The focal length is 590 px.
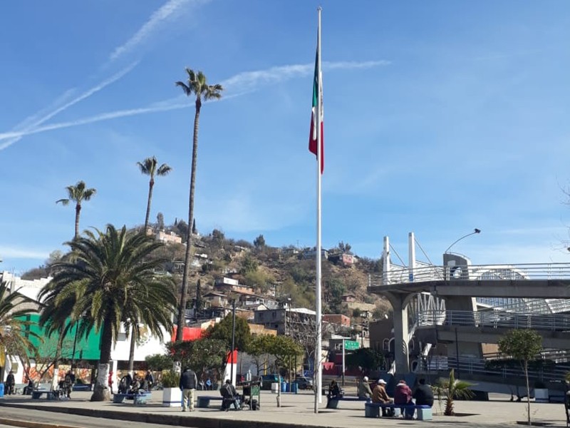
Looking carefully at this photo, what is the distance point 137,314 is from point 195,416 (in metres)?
11.2

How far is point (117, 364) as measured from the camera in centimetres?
5656

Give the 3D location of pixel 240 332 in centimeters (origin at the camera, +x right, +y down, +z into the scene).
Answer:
(-454, 1201, 6016)

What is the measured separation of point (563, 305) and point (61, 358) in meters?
42.3

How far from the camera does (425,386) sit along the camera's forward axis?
18000 mm

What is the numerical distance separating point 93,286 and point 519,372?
87.7 feet

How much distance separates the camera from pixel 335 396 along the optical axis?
23.3 m

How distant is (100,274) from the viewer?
28.1m

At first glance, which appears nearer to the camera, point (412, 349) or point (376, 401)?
point (376, 401)

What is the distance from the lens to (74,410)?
2259cm

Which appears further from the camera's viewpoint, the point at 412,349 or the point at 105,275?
the point at 412,349

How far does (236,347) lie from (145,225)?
15969 millimetres

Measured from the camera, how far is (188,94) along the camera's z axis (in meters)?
49.8

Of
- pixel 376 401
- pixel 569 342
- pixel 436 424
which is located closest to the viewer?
pixel 436 424

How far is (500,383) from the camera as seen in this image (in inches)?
1464

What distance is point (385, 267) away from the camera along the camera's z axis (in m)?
45.4

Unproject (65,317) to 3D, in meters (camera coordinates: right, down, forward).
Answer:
(-10.31, 4.83, 27.70)

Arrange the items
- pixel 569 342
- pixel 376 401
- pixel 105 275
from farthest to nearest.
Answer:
pixel 569 342 > pixel 105 275 > pixel 376 401

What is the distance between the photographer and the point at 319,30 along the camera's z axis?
25500mm

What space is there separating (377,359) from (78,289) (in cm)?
5702

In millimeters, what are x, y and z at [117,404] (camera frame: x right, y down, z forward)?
(-7145, 8120, 25250)

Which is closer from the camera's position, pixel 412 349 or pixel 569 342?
pixel 569 342

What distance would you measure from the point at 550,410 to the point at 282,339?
15.3 meters
